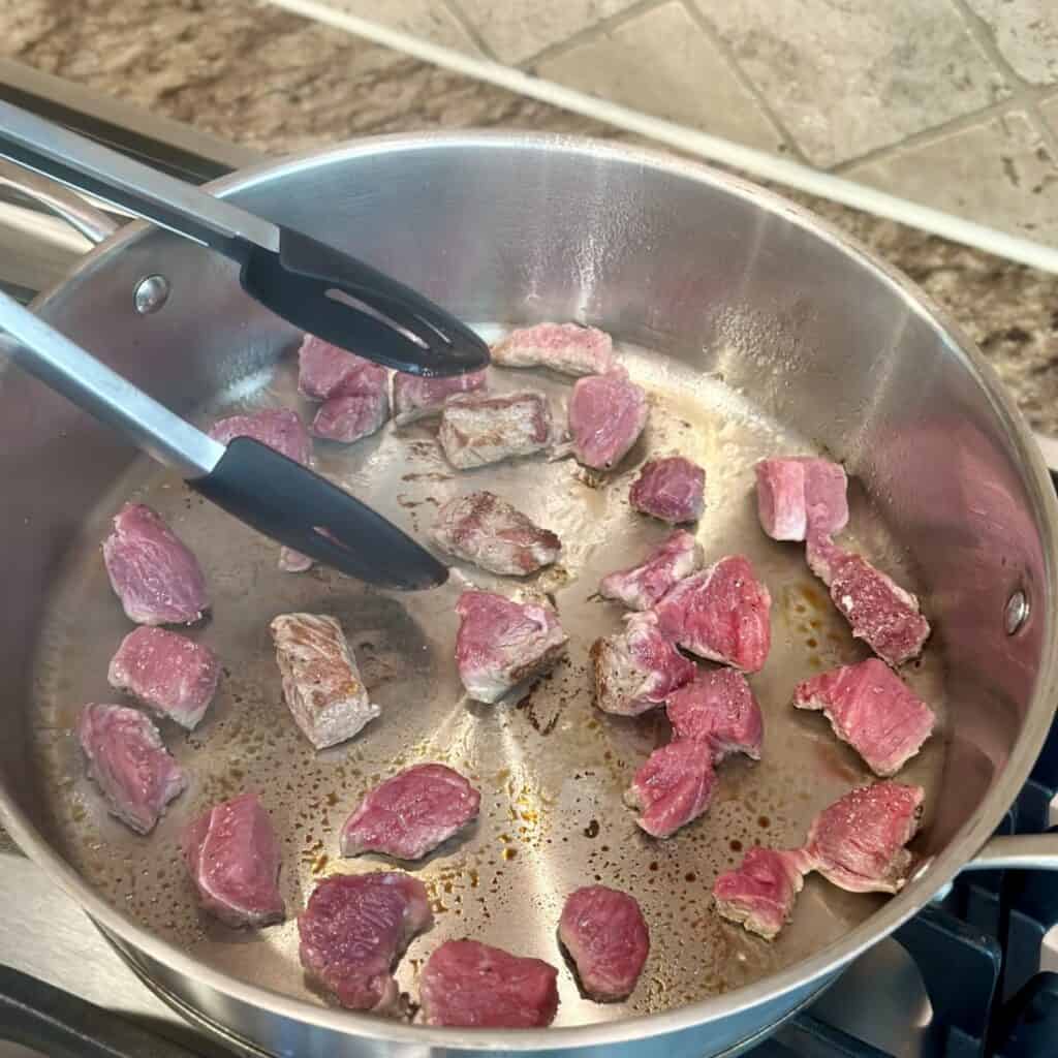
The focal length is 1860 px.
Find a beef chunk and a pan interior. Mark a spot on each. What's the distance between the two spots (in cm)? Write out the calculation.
Beef chunk: at (487, 988), depth ≈ 51.8 cm
Pan interior: at (495, 746), depth ≈ 58.4 cm
Difference in the image plane ≈ 6.0 cm
Depth difference = 58.4 - 51.8 = 6.6 cm
Total distance = √(difference in the image plane² + depth difference²) = √(6.0² + 6.6²) = 8.9 cm
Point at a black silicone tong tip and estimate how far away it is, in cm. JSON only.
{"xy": [328, 524], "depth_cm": 55.5}
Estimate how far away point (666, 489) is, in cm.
63.5
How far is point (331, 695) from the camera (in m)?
0.571
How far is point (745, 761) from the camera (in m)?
0.585
